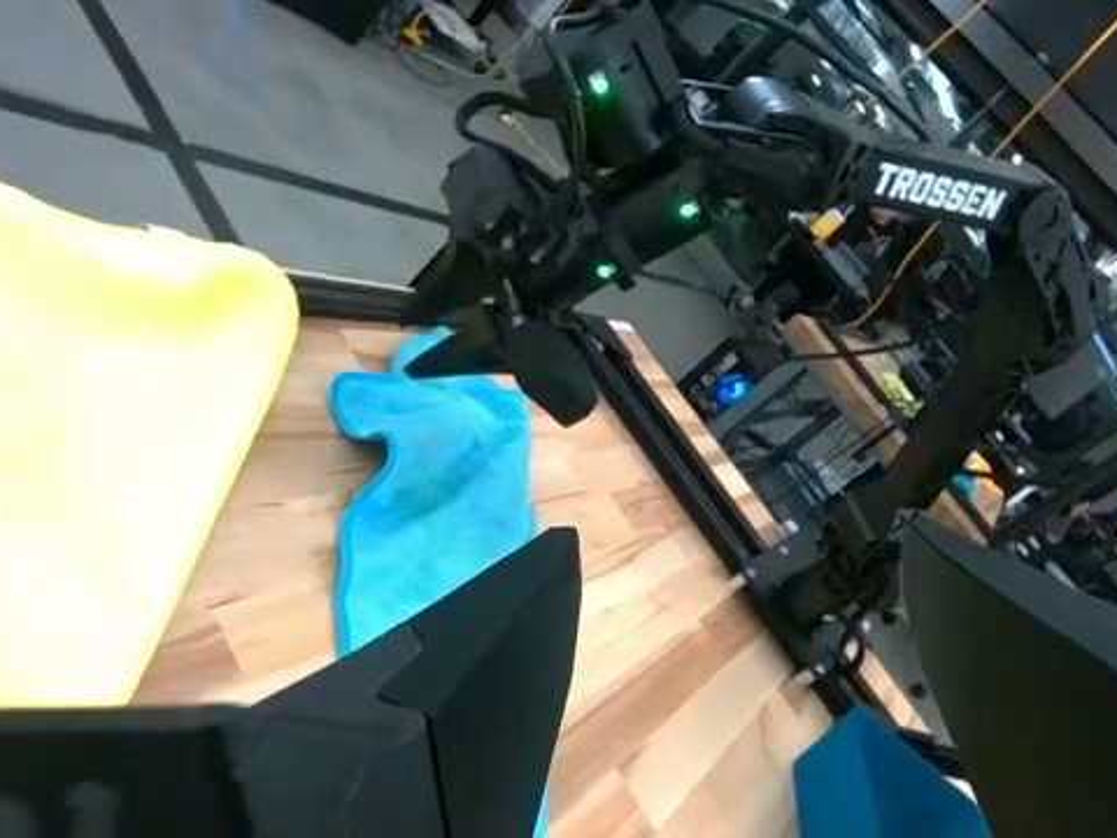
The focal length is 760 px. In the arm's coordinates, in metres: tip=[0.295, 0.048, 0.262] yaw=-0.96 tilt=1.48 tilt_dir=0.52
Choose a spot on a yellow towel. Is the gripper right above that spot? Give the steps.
Yellow towel: at (105, 336)
Going straight down, the gripper lands: below the image
Offset right in the image ≈ -0.153 m
Offset up in the image ≈ 0.260 m
Image right, in the arm's axes = (cos(yaw), sin(yaw)) = (cos(-0.96), sin(-0.96)) = (0.574, -0.819)
Image up, in the arm's axes = (-sin(yaw), cos(yaw)) = (0.819, 0.574)
Move = offset right * image right + offset up * image up = -0.153 * (0.574, -0.819) + 0.260 * (0.819, 0.574) = (0.125, 0.275) m
New position = tip + move = (0.295, 0.048) + (0.125, 0.275) = (0.420, 0.323) m
Length of the move = sqrt(0.125^2 + 0.275^2) = 0.302 m
Lined up (within 0.02 m)? 0.302 >= 0.02, so no
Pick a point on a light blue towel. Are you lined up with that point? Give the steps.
Light blue towel: at (440, 513)
Going straight down, the gripper lands: below the image
Offset right in the image ≈ 0.039 m
Offset up in the image ≈ 0.301 m
Image right, in the arm's axes = (cos(yaw), sin(yaw)) = (cos(-0.96), sin(-0.96)) = (0.574, -0.819)
Image up, in the arm's axes = (-sin(yaw), cos(yaw)) = (0.819, 0.574)
Move = offset right * image right + offset up * image up = 0.039 * (0.574, -0.819) + 0.301 * (0.819, 0.574) = (0.269, 0.141) m
New position = tip + move = (0.295, 0.048) + (0.269, 0.141) = (0.564, 0.189) m
Length of the move = sqrt(0.269^2 + 0.141^2) = 0.304 m
Lined up (within 0.02 m)? 0.304 >= 0.02, so no
